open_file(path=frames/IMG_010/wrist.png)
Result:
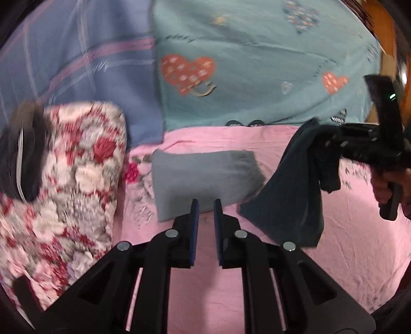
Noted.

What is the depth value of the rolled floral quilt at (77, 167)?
24 cm

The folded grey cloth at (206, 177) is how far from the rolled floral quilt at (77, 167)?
29 cm

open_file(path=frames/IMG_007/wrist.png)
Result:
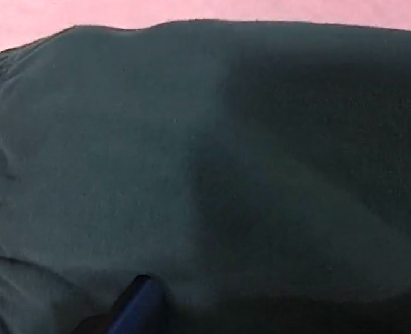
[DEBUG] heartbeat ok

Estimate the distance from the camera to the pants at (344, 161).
10 cm

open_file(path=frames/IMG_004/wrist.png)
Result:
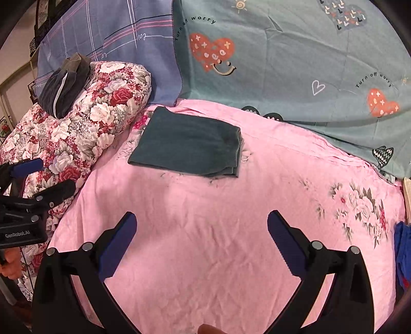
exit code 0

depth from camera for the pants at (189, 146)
37 cm

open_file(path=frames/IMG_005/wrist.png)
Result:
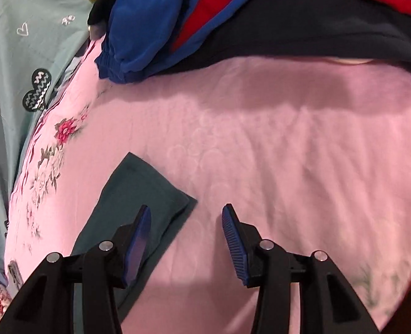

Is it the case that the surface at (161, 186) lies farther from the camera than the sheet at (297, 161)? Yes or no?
yes

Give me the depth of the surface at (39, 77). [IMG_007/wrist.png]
13 cm

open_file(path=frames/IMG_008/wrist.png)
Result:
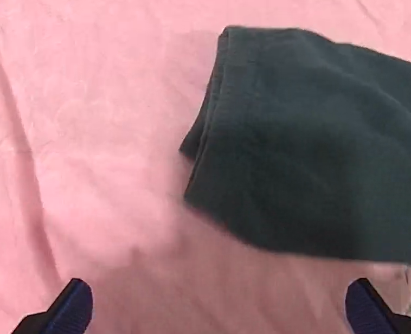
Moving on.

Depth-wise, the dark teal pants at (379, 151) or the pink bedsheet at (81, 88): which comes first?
the dark teal pants

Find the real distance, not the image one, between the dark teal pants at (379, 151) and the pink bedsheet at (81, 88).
20 cm

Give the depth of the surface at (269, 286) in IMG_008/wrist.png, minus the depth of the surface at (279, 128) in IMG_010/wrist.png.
-36 cm

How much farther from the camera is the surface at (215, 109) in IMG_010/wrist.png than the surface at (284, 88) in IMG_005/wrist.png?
37 cm

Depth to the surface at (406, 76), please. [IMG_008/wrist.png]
20 cm

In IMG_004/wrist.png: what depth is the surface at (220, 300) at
19 cm

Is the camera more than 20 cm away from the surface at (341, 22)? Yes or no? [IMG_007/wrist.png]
no

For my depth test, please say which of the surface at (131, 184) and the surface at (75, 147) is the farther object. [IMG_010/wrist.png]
the surface at (131, 184)

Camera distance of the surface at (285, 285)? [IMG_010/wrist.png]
5 cm

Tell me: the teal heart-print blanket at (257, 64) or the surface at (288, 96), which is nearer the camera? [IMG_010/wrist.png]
the teal heart-print blanket at (257, 64)

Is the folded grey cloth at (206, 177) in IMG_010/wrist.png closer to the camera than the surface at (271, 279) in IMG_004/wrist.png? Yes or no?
no

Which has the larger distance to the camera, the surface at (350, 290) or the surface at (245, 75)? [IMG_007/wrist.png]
the surface at (245, 75)

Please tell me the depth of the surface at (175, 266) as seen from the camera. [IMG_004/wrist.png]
23 cm

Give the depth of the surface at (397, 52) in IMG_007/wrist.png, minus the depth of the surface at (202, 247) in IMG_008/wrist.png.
-6 cm

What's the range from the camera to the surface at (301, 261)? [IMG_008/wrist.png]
16 cm

